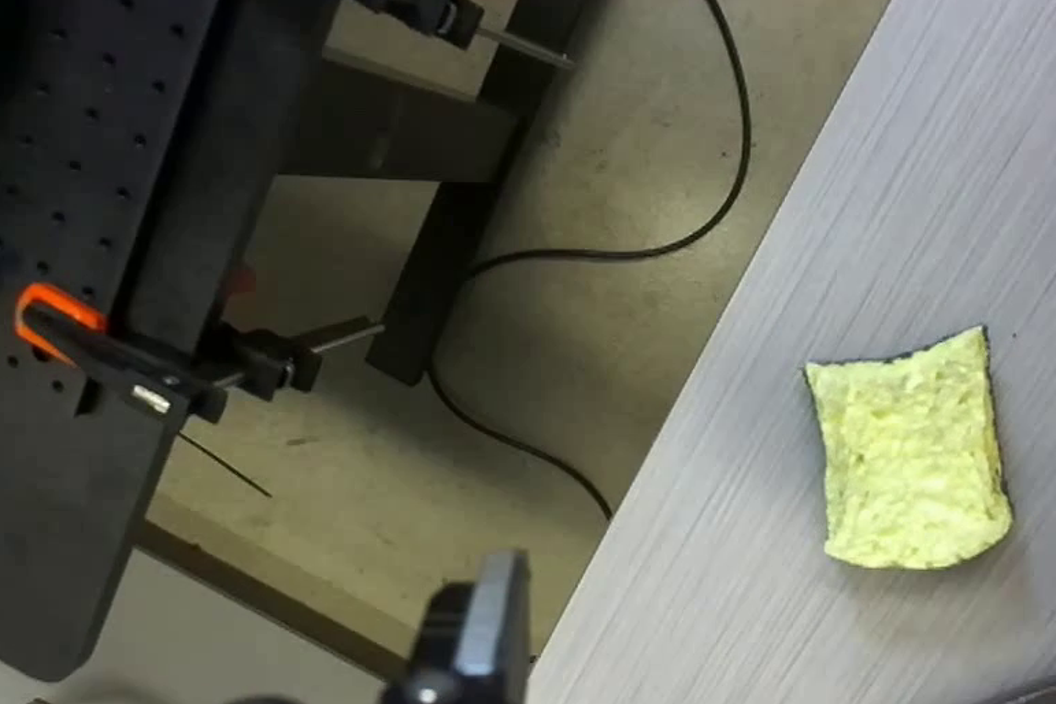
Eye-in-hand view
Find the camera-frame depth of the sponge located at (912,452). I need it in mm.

297 mm

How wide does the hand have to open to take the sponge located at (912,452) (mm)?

50 mm

